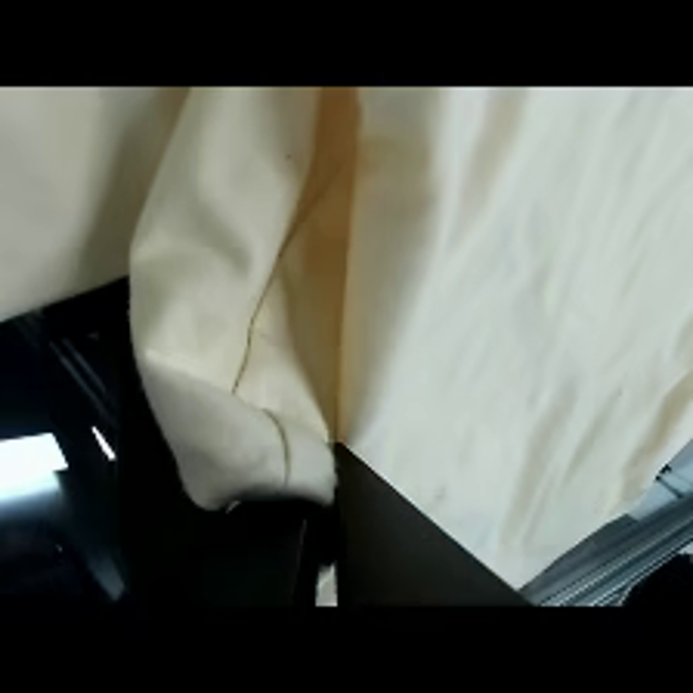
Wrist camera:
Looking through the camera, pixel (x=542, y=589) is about fifty centimetres away.
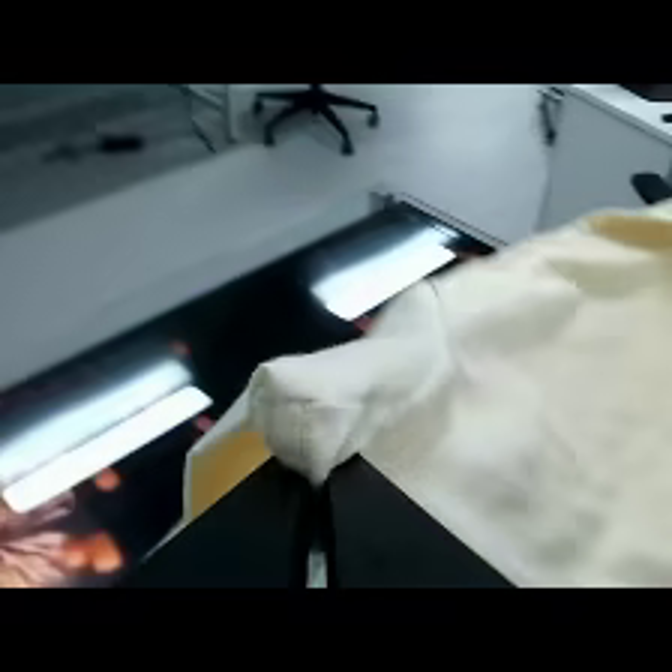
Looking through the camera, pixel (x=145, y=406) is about ninety-five centimetres away.
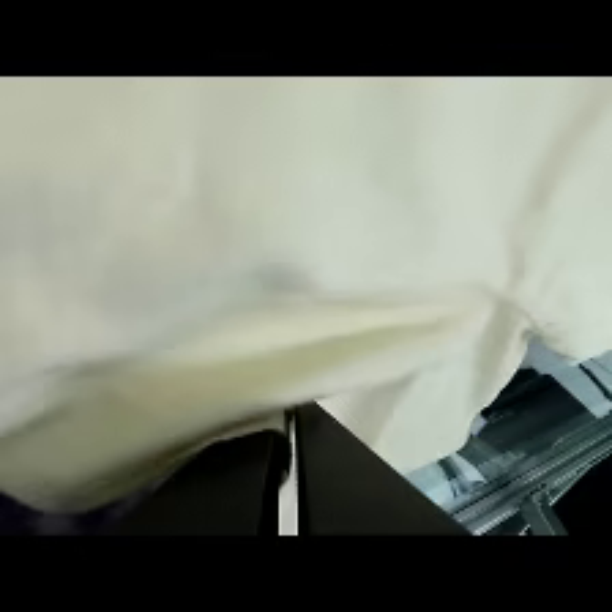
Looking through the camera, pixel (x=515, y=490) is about fifty-five centimetres away.
